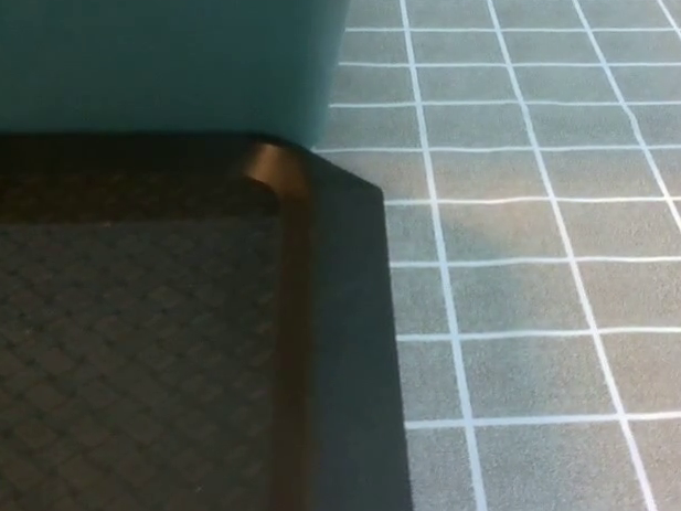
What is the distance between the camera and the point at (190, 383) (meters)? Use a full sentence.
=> The camera sees the point at (190, 383) at a depth of 0.316 meters.
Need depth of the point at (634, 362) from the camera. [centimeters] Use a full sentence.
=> In camera coordinates, the point at (634, 362) has a depth of 32.2 centimeters.
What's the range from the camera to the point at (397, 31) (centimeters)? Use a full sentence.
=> The point at (397, 31) has a depth from the camera of 52.3 centimeters.
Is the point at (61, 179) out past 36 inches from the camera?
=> no
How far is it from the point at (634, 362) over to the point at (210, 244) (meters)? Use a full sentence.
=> Between the point at (634, 362) and the point at (210, 244), the distance is 0.157 meters.
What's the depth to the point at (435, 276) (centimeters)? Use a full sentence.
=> The distance from the camera to the point at (435, 276) is 36.0 centimeters.
